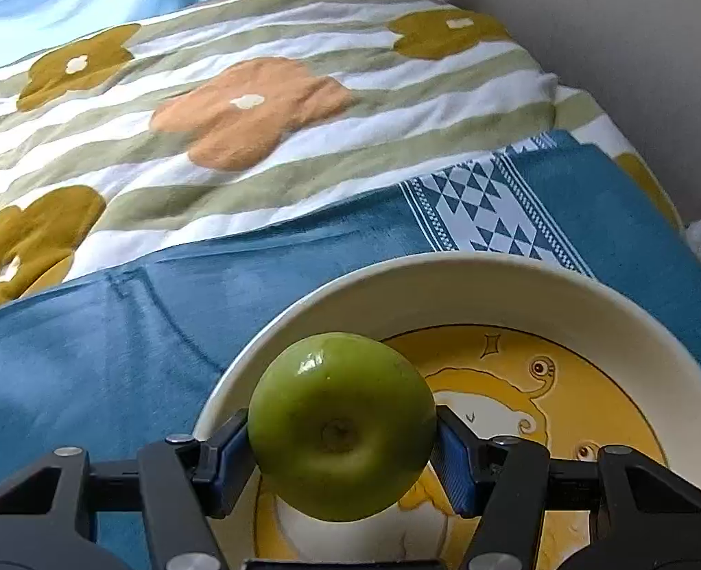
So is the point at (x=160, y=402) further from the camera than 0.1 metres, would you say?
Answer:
Yes
